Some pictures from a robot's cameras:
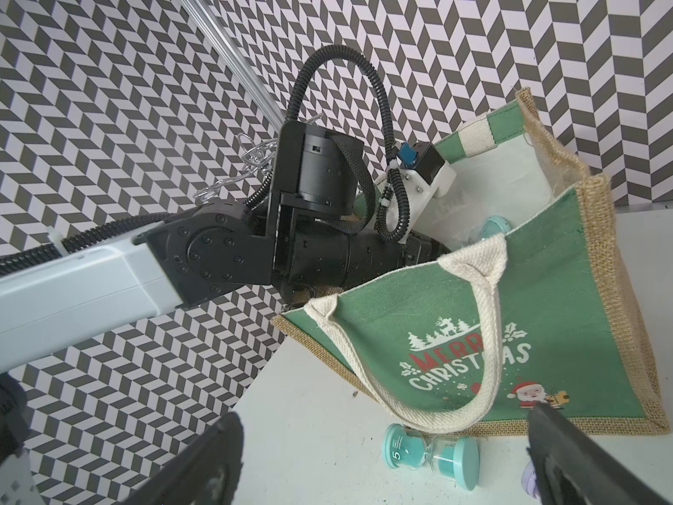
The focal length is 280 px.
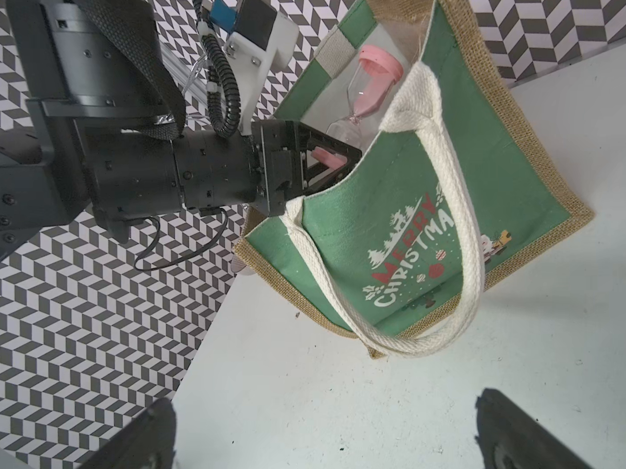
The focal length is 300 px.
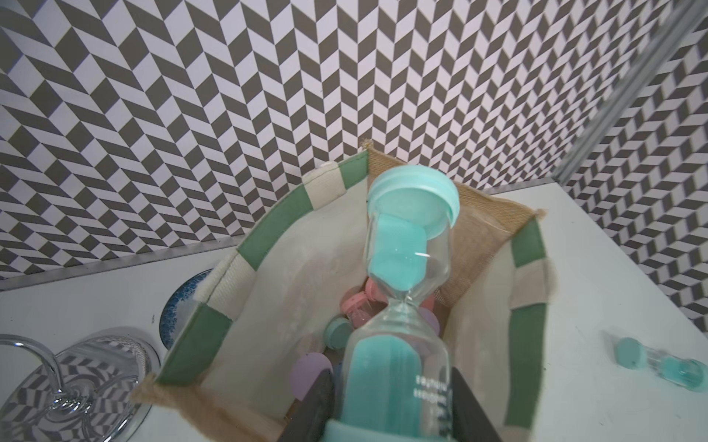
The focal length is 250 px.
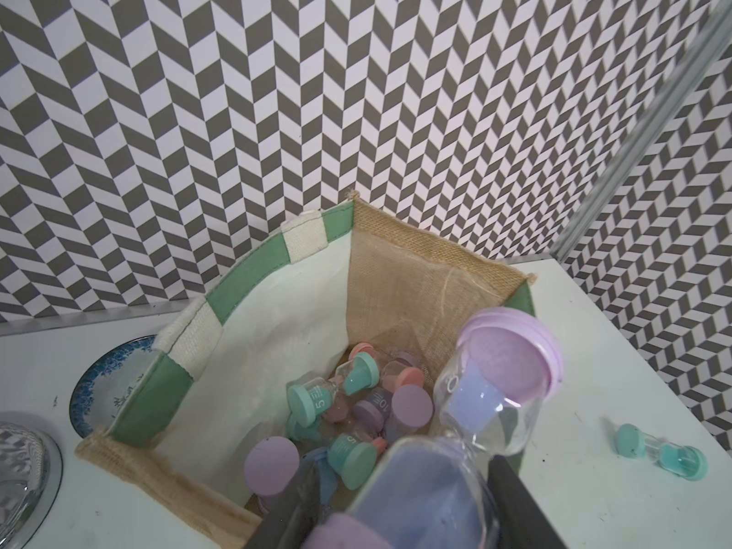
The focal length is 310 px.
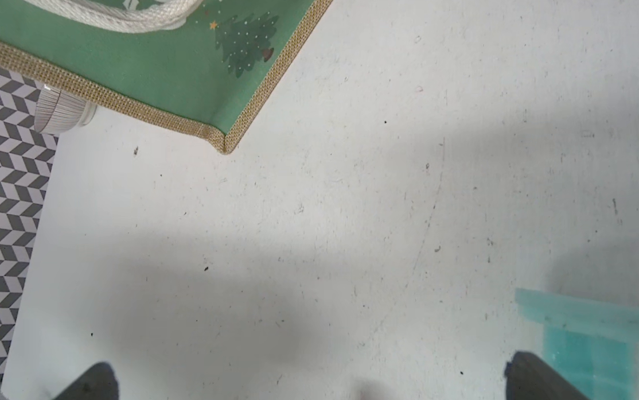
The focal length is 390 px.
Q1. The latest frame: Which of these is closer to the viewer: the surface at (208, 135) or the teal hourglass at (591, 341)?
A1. The closer one is the teal hourglass at (591, 341).

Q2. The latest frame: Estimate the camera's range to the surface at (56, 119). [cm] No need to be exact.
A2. Approximately 51 cm.

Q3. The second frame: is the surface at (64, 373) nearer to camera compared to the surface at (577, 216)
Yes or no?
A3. No

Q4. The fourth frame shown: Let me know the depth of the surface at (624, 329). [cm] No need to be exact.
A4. Somewhere near 66 cm.

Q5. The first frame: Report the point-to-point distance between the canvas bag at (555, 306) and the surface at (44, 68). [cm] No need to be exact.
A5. They're about 79 cm apart.

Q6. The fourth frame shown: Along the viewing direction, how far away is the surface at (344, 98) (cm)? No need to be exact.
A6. Estimated at 38 cm.

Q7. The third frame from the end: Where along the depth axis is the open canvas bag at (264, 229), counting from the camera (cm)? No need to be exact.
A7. Depth: 21 cm.

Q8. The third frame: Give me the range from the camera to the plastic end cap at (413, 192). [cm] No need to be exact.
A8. Roughly 12 cm.

